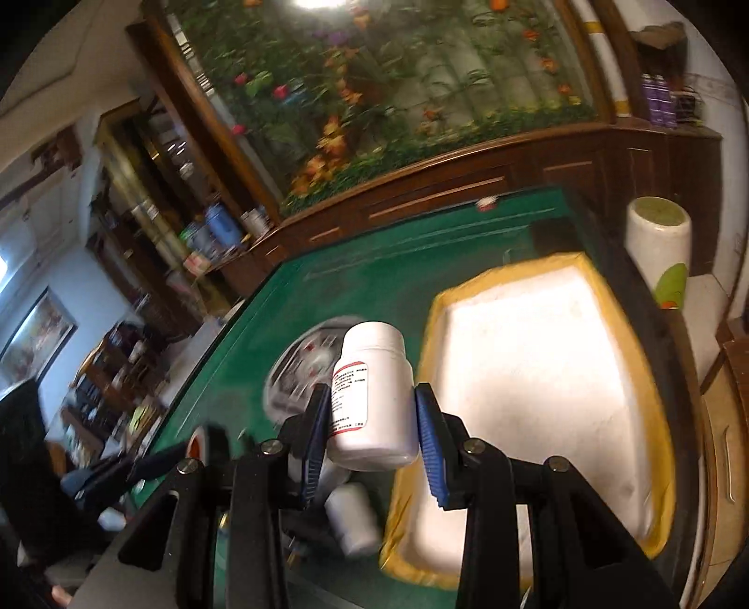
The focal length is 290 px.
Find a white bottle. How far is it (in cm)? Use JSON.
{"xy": [370, 398], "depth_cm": 10.1}
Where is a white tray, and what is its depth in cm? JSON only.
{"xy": [539, 384], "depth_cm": 22.2}
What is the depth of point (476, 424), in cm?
22.8
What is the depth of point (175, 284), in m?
3.281
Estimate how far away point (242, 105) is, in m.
1.144
